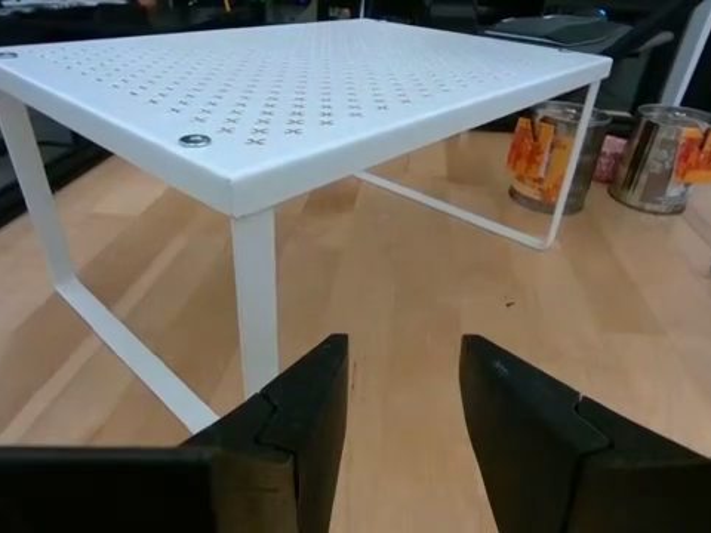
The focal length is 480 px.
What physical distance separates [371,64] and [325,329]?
0.17 meters

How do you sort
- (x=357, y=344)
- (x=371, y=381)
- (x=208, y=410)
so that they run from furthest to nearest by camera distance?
(x=357, y=344), (x=371, y=381), (x=208, y=410)

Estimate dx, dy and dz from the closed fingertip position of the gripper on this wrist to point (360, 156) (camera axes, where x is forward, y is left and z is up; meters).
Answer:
(0.063, 0.009, 0.060)

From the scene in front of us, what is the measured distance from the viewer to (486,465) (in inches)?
3.46

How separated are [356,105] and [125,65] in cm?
12.4

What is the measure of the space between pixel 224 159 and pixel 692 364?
318 mm

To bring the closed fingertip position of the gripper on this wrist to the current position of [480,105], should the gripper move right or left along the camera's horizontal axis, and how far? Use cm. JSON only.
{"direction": "right", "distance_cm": 4.8}

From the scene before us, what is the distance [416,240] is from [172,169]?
0.970ft

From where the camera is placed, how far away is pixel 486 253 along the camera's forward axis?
0.41m

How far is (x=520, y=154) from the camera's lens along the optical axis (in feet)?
1.53

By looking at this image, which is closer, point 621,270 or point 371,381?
point 371,381

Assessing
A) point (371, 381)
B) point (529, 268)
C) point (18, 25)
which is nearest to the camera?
point (371, 381)

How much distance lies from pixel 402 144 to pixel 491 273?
22.0cm

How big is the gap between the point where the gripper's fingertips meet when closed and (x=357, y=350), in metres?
0.20

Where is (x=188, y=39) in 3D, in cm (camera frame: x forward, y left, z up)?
(31.6, 11.0, 15.0)

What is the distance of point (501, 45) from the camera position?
1.207 feet

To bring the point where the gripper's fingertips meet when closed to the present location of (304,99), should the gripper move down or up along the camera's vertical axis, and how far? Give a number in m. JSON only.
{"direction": "up", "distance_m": 0.091}

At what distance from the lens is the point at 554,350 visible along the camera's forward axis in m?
0.31

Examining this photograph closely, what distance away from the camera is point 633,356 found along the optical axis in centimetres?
30.8

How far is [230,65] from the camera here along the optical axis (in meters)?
0.25

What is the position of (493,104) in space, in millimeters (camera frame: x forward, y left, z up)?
(235, -68, 80)

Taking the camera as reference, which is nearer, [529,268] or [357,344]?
[357,344]

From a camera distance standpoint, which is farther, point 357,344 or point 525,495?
point 357,344

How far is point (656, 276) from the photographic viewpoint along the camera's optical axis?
0.39m

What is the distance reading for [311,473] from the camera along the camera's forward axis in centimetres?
6.6

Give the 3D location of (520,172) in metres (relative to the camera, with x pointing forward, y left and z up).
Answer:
(0.473, -0.163, 0.093)

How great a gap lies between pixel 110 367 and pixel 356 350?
14.5 centimetres
